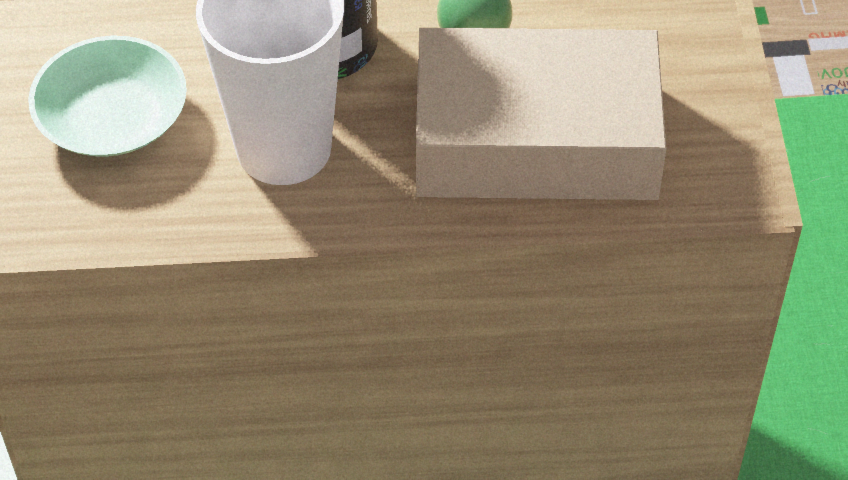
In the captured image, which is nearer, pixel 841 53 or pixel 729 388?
pixel 729 388

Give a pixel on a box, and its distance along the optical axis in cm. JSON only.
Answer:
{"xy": [539, 114], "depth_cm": 99.7}

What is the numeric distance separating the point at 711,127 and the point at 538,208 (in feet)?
0.368

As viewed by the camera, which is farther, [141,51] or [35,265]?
[141,51]

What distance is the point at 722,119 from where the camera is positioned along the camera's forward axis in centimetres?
105.2

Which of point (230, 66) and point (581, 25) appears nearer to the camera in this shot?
point (230, 66)

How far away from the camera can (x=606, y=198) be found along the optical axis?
1017mm

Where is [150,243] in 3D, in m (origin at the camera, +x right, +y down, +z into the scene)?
(-0.144, 0.002, 1.003)

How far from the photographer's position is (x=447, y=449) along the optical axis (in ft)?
3.821

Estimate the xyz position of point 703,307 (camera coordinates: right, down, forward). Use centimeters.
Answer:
(15.5, 3.7, 105.7)

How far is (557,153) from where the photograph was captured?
0.987 meters

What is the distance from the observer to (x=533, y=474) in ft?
3.924

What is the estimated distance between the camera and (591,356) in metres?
1.090

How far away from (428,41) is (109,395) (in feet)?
0.905

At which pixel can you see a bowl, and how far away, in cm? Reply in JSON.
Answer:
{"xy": [107, 95], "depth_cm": 105.9}

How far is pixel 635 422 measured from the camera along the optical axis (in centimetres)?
115.3

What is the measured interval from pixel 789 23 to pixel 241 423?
188.2 centimetres

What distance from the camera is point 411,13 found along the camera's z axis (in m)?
1.100
